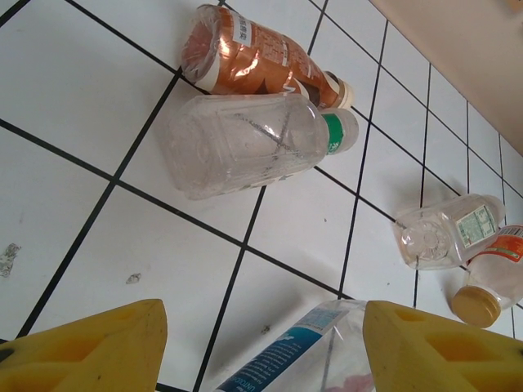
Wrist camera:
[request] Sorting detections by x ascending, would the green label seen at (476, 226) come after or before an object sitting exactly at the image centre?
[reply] after
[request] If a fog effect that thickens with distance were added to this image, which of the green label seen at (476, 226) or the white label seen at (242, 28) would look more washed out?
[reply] the green label
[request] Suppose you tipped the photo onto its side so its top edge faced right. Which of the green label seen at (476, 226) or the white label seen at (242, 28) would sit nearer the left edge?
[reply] the green label
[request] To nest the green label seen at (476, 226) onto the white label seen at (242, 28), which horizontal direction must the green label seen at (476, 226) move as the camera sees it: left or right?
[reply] left
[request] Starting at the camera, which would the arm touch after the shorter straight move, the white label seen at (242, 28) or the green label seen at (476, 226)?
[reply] the white label
